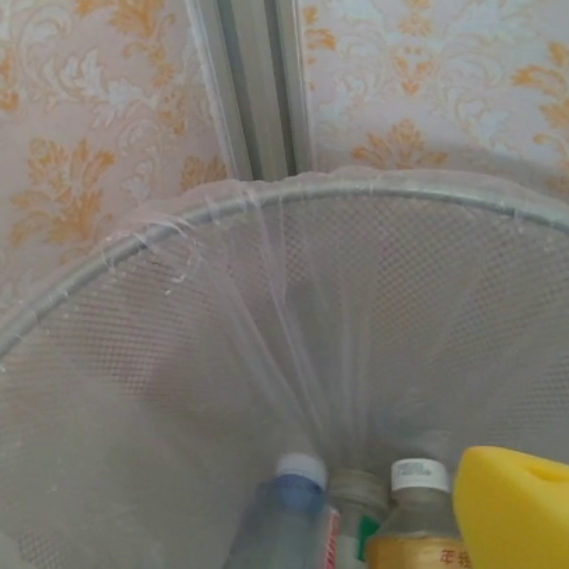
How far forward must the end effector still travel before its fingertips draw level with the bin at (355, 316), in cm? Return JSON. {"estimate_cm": 13.9}
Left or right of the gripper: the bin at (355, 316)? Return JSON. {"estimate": "right"}
